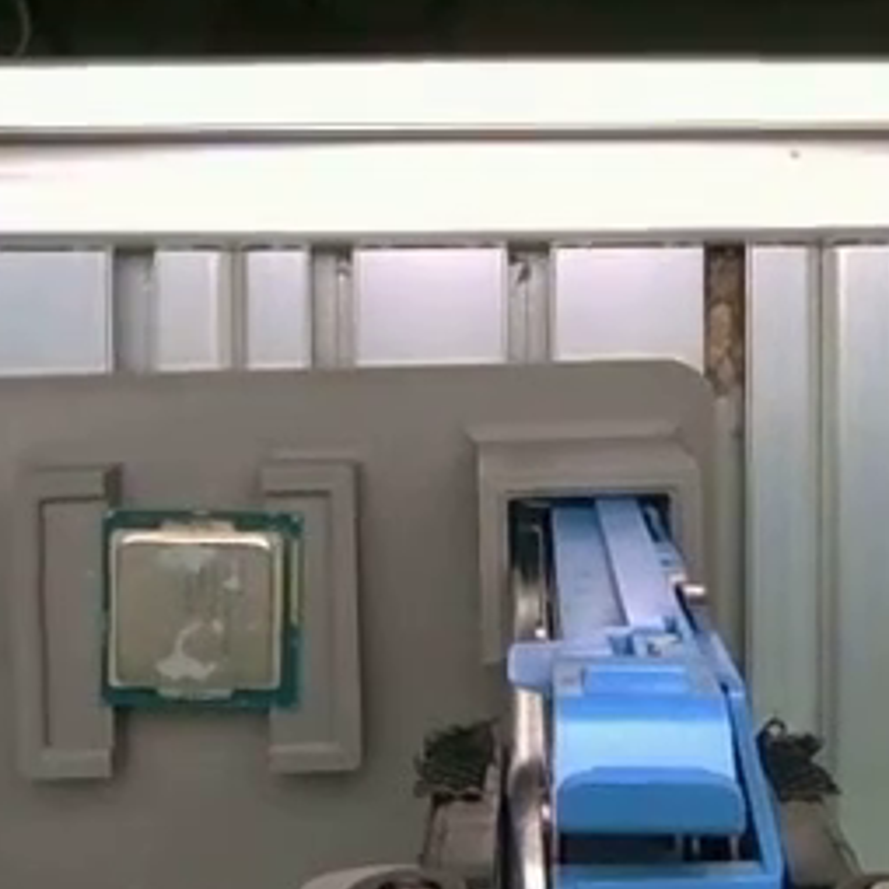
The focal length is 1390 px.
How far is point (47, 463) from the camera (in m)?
0.264
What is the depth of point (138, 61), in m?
0.277
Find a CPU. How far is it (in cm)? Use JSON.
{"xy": [194, 610], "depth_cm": 25.7}
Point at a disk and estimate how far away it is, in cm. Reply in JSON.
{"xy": [614, 607], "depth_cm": 17.7}
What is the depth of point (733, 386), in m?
0.284
